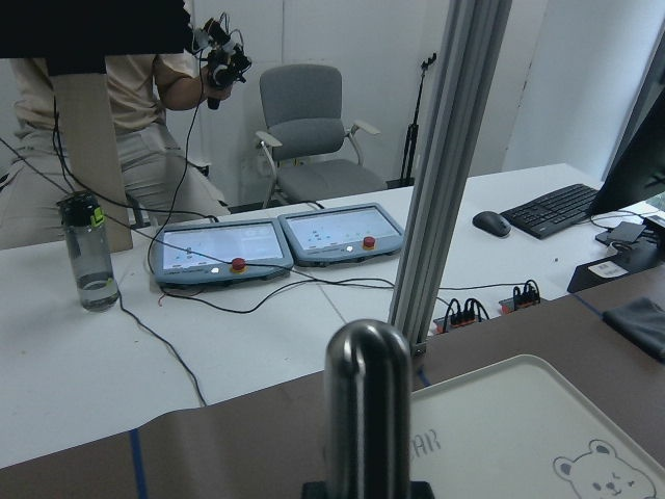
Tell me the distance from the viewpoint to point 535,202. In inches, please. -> 51.1 in
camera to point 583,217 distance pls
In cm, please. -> 125.4 cm
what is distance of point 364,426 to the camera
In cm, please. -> 10.6 cm
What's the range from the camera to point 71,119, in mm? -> 857 mm
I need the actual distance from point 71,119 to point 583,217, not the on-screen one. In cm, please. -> 119.3 cm
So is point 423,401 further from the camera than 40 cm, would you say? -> yes
